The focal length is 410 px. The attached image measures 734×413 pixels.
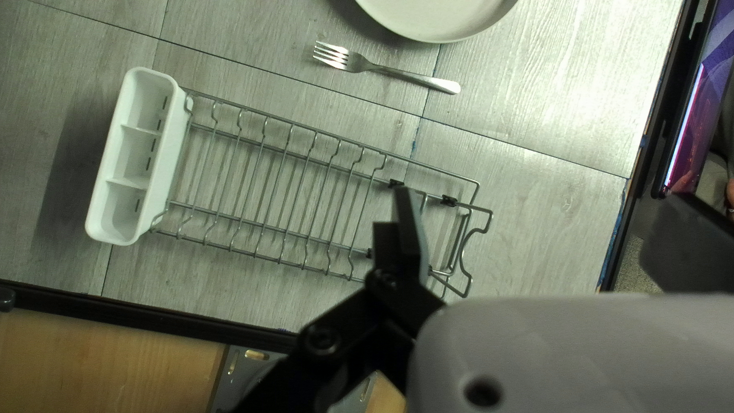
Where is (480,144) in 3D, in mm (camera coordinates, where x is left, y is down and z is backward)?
(-145, -78, -519)

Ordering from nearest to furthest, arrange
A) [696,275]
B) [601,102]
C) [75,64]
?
[696,275] → [75,64] → [601,102]

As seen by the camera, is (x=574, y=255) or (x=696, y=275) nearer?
(x=696, y=275)

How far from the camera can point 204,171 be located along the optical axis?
0.470m

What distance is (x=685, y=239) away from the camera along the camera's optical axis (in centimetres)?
13.1

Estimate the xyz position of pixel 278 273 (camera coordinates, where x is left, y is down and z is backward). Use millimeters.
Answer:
(105, 81, -495)

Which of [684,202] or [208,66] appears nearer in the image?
[684,202]

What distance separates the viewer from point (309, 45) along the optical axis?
474 mm

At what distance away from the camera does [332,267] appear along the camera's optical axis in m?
0.504

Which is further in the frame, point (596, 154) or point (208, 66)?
point (596, 154)

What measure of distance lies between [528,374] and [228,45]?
0.478 m

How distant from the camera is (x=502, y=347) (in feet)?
0.234

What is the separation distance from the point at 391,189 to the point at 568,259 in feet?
0.861

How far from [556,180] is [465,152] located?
0.132m

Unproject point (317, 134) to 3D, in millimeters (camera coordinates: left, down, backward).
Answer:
(57, -84, -485)

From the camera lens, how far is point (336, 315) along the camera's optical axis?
0.335 ft

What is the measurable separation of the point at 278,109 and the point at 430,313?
0.420 meters

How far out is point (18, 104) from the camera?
431 mm

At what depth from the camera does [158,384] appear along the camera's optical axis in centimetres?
48.7

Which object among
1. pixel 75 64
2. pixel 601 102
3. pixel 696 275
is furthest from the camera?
pixel 601 102

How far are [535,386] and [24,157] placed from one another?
54.5 centimetres

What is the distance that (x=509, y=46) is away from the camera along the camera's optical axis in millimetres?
512

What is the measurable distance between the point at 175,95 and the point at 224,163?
120 mm
